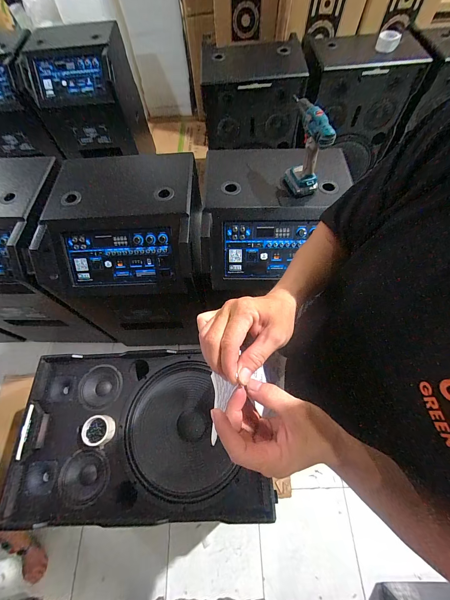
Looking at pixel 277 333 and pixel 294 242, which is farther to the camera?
pixel 294 242

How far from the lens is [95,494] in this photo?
2.505ft

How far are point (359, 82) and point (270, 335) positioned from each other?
1.619 meters

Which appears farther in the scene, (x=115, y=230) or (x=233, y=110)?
(x=233, y=110)

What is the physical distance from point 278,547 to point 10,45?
2.816 m

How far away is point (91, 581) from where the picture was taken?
1068mm

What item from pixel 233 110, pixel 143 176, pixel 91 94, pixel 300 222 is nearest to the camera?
pixel 300 222

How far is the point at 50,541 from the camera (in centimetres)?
108.6

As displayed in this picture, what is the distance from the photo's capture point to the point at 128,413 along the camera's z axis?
0.875 meters

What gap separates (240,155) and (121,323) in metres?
0.847

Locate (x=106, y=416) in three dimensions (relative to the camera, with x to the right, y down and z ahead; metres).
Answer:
(-0.400, 0.395, 0.857)

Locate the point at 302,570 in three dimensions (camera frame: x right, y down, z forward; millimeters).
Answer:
(325, 1136, 1062)

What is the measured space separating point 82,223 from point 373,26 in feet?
6.627

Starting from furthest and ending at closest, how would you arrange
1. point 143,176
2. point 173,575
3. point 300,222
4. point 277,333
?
point 173,575 > point 143,176 > point 300,222 > point 277,333

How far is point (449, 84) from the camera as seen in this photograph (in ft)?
4.464

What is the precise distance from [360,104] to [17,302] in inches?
75.60

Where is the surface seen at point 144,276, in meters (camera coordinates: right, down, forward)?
(-0.290, -0.084, 0.909)

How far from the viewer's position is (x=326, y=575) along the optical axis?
1046 millimetres

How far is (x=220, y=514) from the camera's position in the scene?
0.741m

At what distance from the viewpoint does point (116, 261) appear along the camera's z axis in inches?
35.11

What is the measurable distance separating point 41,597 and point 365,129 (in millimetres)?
2791

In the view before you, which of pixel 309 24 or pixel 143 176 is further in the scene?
pixel 309 24

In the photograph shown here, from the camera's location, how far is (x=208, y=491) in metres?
0.780
